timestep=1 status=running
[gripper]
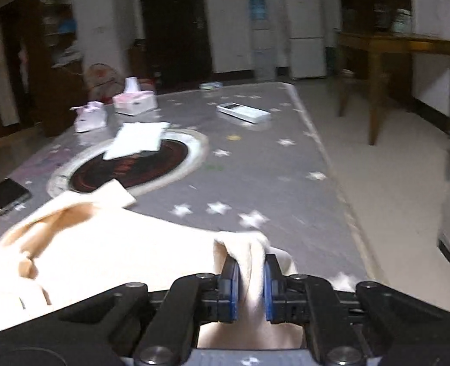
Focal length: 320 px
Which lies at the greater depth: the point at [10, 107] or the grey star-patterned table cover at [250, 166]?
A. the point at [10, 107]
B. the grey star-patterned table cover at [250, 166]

A.

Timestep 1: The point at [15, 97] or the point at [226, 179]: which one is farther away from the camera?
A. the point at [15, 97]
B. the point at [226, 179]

A.

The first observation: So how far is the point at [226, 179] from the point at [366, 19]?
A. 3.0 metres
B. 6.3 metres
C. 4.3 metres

C.

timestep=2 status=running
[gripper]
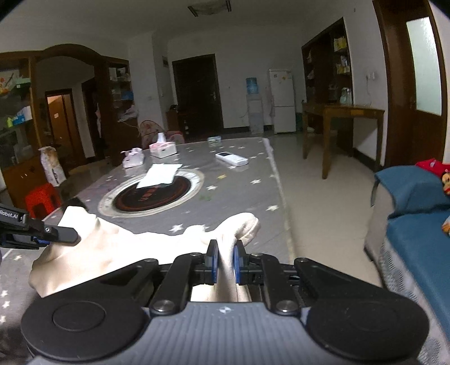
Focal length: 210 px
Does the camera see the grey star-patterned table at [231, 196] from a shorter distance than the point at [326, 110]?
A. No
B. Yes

B.

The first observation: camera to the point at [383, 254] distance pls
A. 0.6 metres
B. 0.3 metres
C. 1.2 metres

C.

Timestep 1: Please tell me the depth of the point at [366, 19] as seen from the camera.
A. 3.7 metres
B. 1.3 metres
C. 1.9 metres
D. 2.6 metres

A.

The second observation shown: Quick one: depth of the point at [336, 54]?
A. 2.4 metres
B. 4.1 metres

A.

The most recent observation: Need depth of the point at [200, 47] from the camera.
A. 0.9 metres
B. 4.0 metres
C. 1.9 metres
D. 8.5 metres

B.

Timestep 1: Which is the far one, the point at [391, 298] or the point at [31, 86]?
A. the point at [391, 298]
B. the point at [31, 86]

B.

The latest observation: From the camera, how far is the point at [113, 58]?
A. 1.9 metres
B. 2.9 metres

B.

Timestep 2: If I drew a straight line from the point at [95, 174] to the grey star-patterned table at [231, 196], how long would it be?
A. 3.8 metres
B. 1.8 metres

A.

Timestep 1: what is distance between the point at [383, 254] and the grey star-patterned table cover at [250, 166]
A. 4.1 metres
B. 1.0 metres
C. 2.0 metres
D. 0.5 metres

B.

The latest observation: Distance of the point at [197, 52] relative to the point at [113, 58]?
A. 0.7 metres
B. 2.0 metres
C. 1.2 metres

B.

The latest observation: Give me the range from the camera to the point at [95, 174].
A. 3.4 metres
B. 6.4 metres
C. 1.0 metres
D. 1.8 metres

A.

